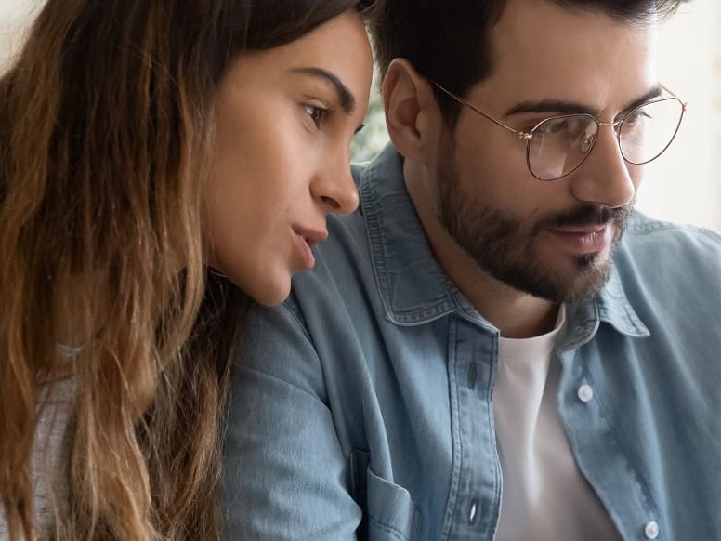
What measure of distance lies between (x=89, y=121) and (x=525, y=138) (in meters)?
0.49

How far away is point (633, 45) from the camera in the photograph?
158 cm

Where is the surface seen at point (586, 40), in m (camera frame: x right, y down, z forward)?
(0.21, -0.21, 1.57)

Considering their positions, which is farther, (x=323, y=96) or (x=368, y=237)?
(x=368, y=237)

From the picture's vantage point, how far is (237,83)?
1303 mm

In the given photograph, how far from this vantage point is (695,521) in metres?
1.57

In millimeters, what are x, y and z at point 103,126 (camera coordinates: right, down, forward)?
(-184, -103, 1252)

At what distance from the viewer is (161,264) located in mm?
1232

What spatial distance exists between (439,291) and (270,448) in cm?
27

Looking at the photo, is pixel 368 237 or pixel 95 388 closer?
pixel 95 388

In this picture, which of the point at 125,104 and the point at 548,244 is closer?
the point at 125,104

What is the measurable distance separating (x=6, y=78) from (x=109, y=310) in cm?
23

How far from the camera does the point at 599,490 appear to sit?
1.55 m

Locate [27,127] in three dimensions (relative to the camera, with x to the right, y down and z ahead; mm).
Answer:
(-235, -101, 1237)

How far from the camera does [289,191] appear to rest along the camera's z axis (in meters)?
1.32

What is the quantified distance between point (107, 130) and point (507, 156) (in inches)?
18.6

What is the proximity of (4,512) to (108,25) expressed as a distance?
14.2 inches

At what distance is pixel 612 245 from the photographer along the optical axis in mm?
1614

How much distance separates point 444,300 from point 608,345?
0.18 m

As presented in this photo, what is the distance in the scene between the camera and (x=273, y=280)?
4.37ft

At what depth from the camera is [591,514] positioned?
158 centimetres
